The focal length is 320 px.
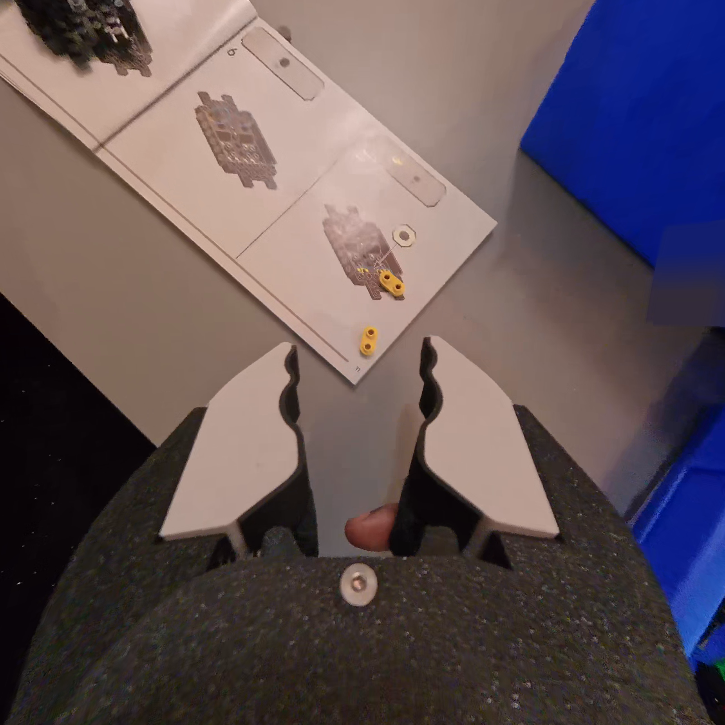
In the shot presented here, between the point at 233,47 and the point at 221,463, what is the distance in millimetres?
245

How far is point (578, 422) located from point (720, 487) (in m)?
0.058

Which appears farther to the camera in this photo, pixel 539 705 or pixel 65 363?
pixel 65 363

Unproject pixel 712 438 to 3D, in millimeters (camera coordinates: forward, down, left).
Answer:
(151, 37, -169)

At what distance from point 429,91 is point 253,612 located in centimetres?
26.2

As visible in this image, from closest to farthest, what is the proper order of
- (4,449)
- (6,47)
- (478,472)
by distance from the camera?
1. (478,472)
2. (4,449)
3. (6,47)

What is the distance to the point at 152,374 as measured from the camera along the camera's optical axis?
16.5 cm

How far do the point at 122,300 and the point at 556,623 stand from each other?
0.690 feet

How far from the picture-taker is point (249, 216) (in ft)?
0.584

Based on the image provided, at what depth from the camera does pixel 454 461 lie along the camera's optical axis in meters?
0.074

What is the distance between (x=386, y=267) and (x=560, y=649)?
16.7 centimetres

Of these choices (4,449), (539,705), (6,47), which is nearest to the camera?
(539,705)

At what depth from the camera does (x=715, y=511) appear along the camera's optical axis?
0.129 m

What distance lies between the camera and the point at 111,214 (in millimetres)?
173

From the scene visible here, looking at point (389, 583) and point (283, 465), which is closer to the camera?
point (389, 583)

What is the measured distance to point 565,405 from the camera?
179 millimetres

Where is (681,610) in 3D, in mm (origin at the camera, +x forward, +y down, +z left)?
(117, 93, -120)

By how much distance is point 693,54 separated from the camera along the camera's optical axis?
11.6cm

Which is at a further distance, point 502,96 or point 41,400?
point 502,96

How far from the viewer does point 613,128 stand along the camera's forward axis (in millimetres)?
152

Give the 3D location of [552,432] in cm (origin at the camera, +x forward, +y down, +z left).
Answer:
(17.7, 3.9, -10.7)

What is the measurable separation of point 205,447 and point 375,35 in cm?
26.1

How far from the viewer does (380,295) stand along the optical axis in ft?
0.583
